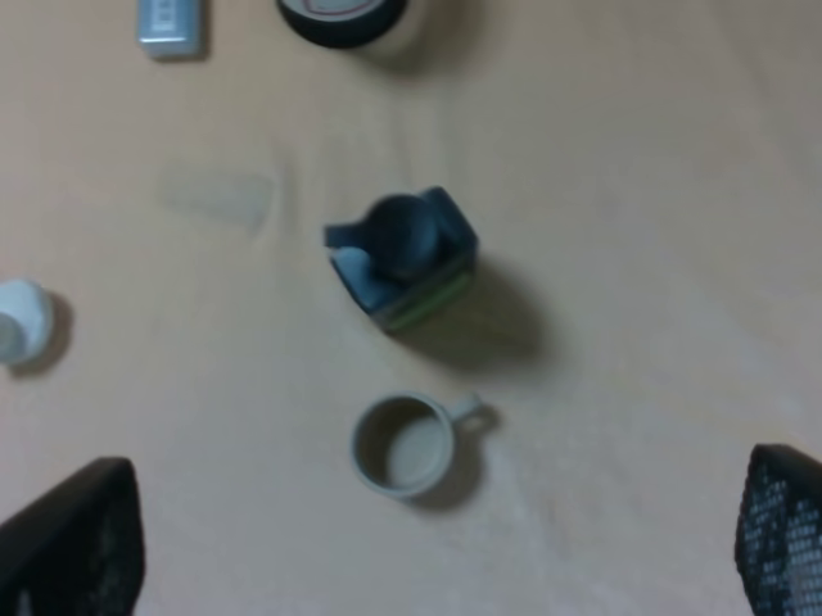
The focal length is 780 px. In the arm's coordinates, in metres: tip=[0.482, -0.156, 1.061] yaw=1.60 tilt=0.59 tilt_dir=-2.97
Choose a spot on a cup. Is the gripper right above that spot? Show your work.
Cup: at (405, 444)
Going straight down, the gripper lands at: (453, 466)
Gap right in the picture ~ -0.026 m
Gap up in the picture ~ 0.012 m
Picture right, in the arm's axes = (cos(yaw), sin(yaw)) = (cos(1.60), sin(1.60)) = (-0.029, 1.000)
Picture up, in the arm's axes = (-sin(yaw), cos(yaw)) = (-1.000, -0.029)
Move = gap right * picture right + gap up * picture up = -0.026 * (-0.029, 1.000) + 0.012 * (-1.000, -0.029) = (-0.011, -0.026) m
New position = tip + move = (0.482, -0.156) + (-0.011, -0.026) = (0.471, -0.182) m
Distance to move = sqrt((-0.011)**2 + (-0.026)**2) = 0.028 m
Lined up (within 0.02 m)? 0.028 >= 0.02, so no
